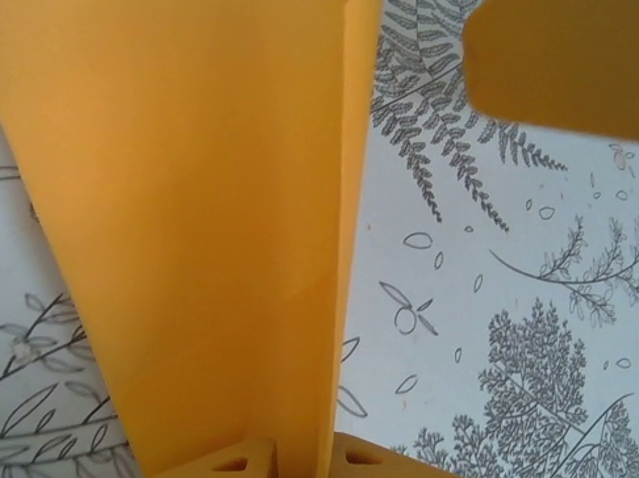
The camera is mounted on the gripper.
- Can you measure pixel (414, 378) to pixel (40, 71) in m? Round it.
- 0.10 meters.
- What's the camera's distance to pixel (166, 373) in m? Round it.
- 0.09 meters.
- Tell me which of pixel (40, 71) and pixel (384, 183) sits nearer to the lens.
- Pixel (40, 71).
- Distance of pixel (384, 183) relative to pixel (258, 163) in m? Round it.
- 0.04 meters.
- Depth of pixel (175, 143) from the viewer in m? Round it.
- 0.09 meters.
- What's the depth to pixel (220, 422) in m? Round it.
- 0.09 meters.
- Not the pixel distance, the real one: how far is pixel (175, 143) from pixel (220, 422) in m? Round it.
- 0.05 meters.
